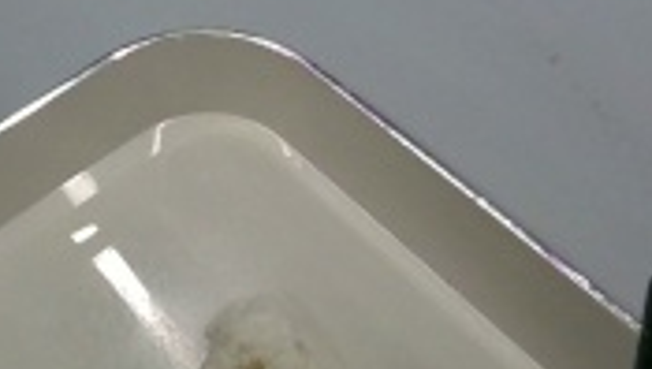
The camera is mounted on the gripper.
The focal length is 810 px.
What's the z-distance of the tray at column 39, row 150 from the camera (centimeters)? Roughly 15.9 centimeters from the viewpoint.
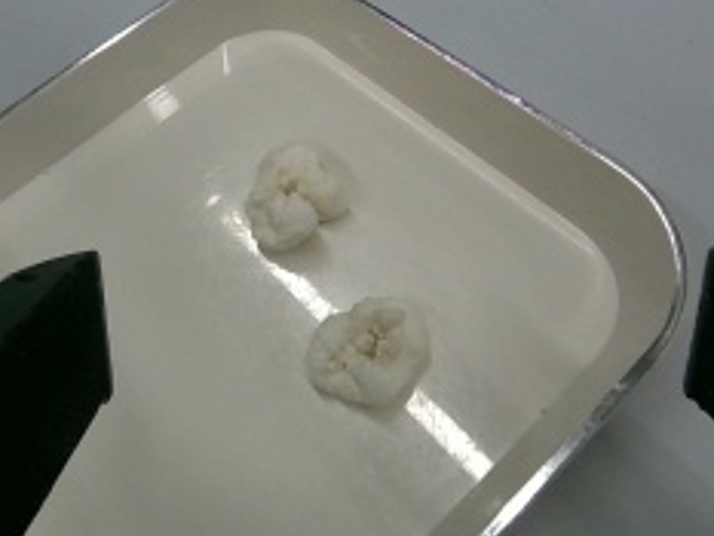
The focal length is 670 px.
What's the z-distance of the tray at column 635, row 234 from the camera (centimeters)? Roughly 13.5 centimeters from the viewpoint.
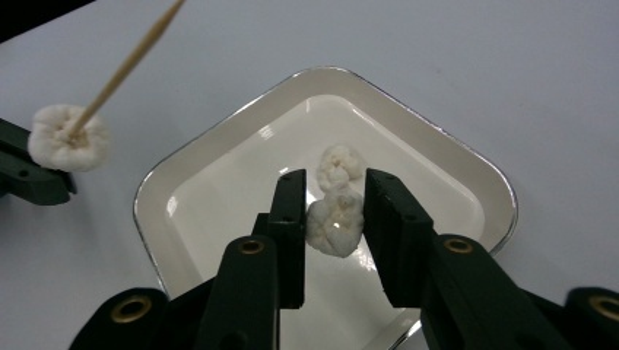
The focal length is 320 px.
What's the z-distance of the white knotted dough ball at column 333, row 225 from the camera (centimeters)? Roughly 8.7 centimeters from the viewpoint.
